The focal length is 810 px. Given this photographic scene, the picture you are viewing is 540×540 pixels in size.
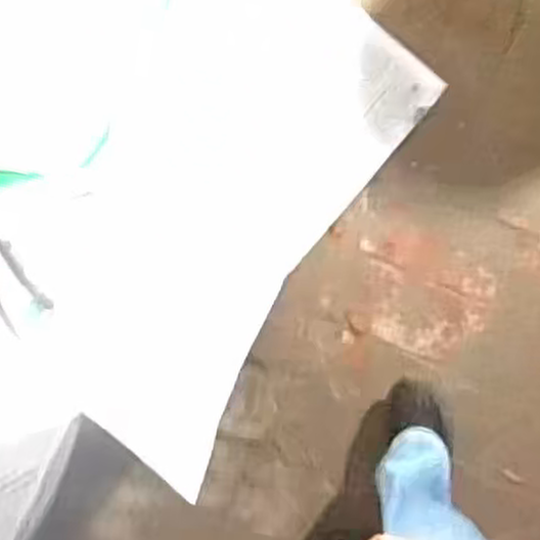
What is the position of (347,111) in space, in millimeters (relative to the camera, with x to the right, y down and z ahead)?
(115, -231, 1178)

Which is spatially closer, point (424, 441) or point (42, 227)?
point (42, 227)

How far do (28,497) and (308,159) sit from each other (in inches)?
23.05

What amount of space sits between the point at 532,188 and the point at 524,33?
225mm

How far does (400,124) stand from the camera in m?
1.199

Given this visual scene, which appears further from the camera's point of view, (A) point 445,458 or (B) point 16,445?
(A) point 445,458

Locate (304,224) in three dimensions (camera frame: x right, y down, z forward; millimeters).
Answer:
(53, -68, 1205)

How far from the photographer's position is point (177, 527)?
50.33 inches

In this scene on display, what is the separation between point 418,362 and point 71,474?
589mm

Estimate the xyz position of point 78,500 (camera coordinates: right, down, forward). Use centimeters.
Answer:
(-30.6, 37.2, 133.5)

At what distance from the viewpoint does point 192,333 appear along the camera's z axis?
1098 millimetres

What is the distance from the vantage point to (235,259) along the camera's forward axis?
115.8cm

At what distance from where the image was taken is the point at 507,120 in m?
1.169

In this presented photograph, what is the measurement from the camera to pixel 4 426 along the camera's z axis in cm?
81.0

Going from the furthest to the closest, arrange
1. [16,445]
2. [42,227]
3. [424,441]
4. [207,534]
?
[207,534] → [424,441] → [42,227] → [16,445]

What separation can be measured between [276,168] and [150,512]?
0.581 metres

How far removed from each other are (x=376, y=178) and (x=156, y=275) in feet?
1.200

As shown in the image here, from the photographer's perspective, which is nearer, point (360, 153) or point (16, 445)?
point (16, 445)

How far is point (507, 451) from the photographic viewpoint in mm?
1199

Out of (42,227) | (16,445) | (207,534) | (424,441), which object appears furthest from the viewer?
(207,534)

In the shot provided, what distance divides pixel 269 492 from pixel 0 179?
0.692 meters

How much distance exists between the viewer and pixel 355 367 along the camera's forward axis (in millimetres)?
1227

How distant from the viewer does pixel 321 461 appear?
4.078ft
